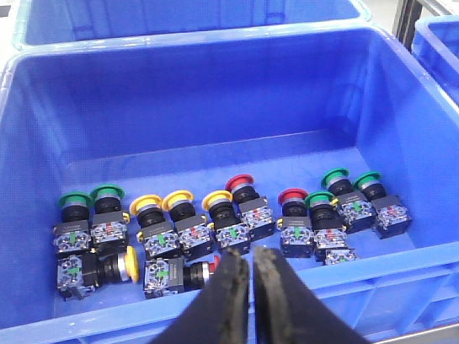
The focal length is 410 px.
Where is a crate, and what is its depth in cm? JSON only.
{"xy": [45, 20], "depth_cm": 55.8}
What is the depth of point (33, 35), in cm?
49.0
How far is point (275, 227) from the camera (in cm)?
49.0
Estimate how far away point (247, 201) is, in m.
0.483
